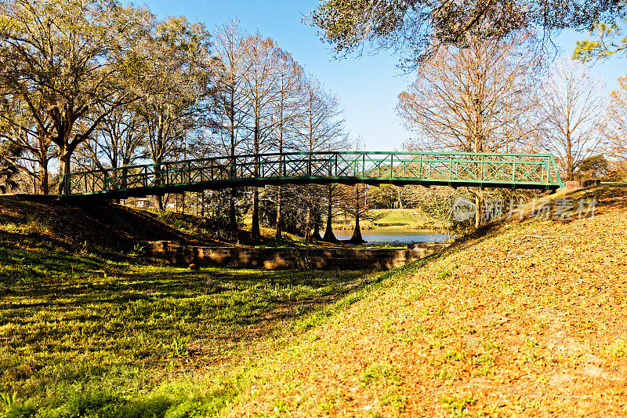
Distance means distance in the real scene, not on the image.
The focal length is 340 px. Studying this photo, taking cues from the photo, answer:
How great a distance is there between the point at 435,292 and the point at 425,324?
1.21 meters

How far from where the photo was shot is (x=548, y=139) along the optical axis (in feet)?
70.6

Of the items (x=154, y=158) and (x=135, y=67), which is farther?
(x=154, y=158)

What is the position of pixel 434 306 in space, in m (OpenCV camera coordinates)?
(1.79, 1.43, 5.04)

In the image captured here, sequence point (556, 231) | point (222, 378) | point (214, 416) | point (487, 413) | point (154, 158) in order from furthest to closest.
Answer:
point (154, 158) → point (556, 231) → point (222, 378) → point (214, 416) → point (487, 413)

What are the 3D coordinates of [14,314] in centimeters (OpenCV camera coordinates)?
(-604, 212, 689)

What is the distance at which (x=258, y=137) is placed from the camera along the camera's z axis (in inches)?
805

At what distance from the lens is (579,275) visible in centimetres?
498

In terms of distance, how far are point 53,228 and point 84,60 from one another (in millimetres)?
7672

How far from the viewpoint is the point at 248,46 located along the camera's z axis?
20.0m

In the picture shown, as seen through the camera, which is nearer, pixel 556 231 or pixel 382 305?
pixel 382 305

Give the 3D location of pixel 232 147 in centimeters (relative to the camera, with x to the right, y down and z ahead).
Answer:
(-476, -359, 2005)

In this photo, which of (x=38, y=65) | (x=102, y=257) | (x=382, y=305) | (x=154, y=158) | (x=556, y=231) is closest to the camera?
(x=382, y=305)

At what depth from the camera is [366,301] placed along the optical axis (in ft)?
21.8

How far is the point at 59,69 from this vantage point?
46.1ft

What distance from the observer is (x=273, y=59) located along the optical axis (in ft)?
67.8

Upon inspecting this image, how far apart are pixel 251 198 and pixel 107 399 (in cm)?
1677

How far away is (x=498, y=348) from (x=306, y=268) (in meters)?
10.6

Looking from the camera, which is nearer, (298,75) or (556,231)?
(556,231)

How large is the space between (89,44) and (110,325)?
1400cm

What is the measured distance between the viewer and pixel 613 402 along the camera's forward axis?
2.59m

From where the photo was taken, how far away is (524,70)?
1455cm

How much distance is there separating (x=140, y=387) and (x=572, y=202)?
12.3 metres
